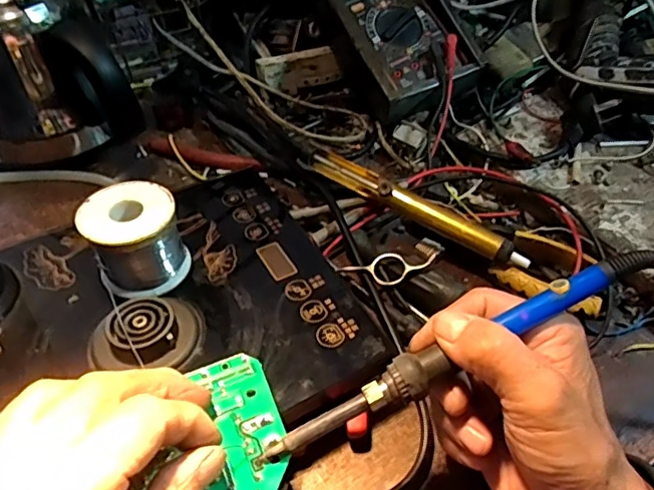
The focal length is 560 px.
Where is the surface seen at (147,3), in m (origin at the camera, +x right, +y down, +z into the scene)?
(-0.176, -0.242, 0.588)

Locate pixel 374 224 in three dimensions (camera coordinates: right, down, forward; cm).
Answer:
(4.1, -1.6, 46.3)

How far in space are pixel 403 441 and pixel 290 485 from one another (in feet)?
0.226

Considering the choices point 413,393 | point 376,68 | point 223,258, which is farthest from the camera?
point 376,68

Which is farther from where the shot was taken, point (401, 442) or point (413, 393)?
point (401, 442)

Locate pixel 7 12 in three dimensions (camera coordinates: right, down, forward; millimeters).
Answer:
(-245, -180, 467)

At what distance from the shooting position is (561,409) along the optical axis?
0.233m

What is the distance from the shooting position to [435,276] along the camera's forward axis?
1.268 feet

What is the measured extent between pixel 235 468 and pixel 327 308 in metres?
0.112

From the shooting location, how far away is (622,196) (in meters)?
0.437

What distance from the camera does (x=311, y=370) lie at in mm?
313

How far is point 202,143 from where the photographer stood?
21.42 inches

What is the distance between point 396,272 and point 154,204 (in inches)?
6.52

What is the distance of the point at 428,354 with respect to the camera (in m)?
0.264

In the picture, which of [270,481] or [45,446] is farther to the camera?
[270,481]

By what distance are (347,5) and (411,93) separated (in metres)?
0.108

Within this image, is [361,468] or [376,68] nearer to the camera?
[361,468]

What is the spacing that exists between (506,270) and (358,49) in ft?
0.783

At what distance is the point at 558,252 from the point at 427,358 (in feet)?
0.635

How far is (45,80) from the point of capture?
0.490 m

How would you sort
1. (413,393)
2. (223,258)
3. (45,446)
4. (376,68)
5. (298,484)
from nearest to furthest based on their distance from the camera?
(45,446) → (413,393) → (298,484) → (223,258) → (376,68)

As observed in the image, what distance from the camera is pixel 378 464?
0.324 meters

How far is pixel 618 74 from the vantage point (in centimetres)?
48.1
